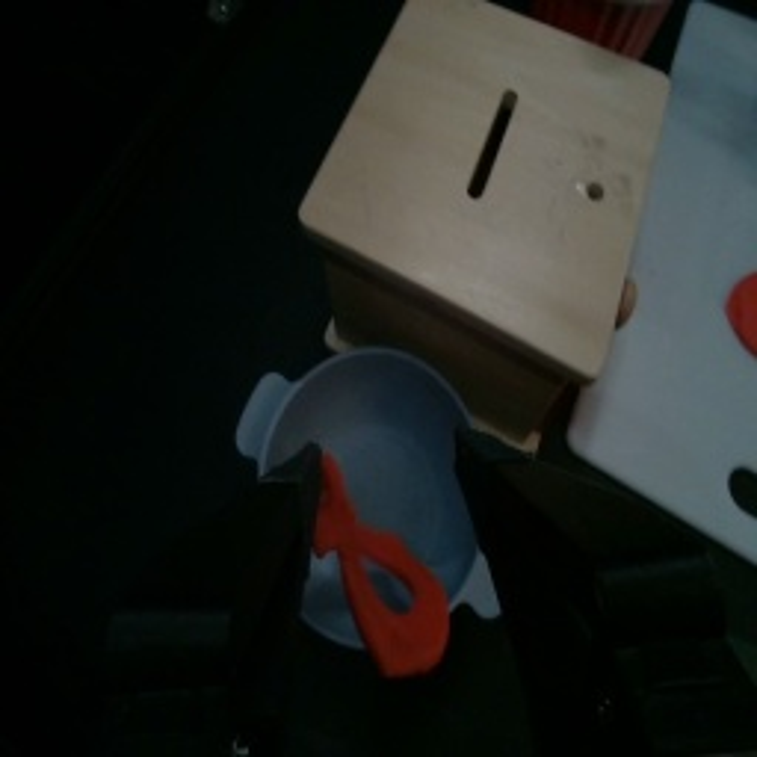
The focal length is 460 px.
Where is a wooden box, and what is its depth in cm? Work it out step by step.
Position in the image: (474, 211)
Endpoints: (337, 133), (623, 276)
Size in pixels = √((623 - 337)² + (276 - 133)²) = 320 px
Actual size ≈ 13.7 cm
Distance = focal length × actual size / size in pixels = 460 × 13.7 / 320 = 19.7 cm
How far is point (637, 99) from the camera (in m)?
0.211
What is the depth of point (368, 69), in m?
0.436
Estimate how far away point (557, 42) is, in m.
0.226
